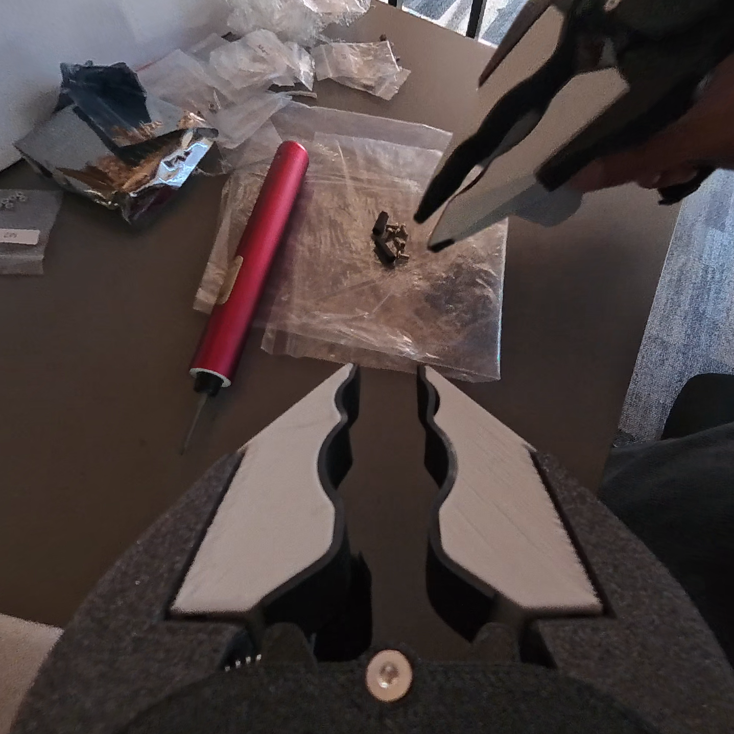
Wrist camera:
Camera distance of the desk located at (37, 396)? I need it in centimetres. 20.4 cm
What's the range from the camera to the point at (666, 210)? I need it in centimetres. 29.1 cm
Is the point at (294, 33) more than 10 cm from where the picture was taken? yes
I need the actual distance from the point at (294, 33) to the desk located at (37, 396), not the on-screen one. I need it in centimetres. 30.7 cm
Camera-to-point at (679, 416) range? I need it in centimetres. 96.8 cm
Has the point at (533, 441) got more than 30 cm of space between it and the camera? no
the depth at the point at (525, 271)? I need it in centimetres. 25.8 cm
Q: distance between the point at (666, 210) and the point at (533, 441)? I need it in centimetres. 21.4 cm
